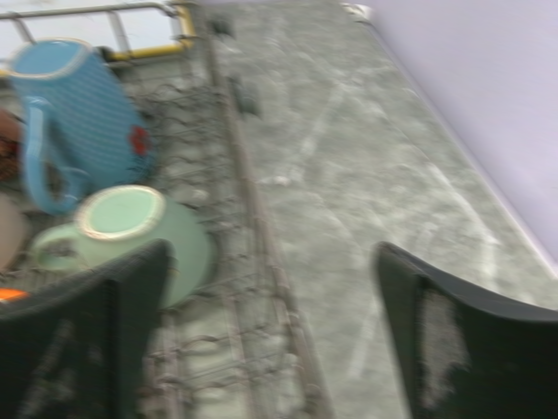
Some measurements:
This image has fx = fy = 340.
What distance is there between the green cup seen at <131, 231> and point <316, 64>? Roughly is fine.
Looks like 35 cm.
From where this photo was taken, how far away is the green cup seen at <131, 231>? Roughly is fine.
Around 20 cm.
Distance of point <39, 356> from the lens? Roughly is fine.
About 7 cm.
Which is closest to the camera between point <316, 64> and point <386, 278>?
The nearer one is point <386, 278>.
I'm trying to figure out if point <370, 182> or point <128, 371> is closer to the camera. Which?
Going with point <128, 371>.
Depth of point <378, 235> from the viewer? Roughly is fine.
Looks like 30 cm.
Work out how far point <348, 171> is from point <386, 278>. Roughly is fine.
Around 22 cm.
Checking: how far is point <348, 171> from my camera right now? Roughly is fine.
About 34 cm.
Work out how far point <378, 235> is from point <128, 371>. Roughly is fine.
I get 23 cm.
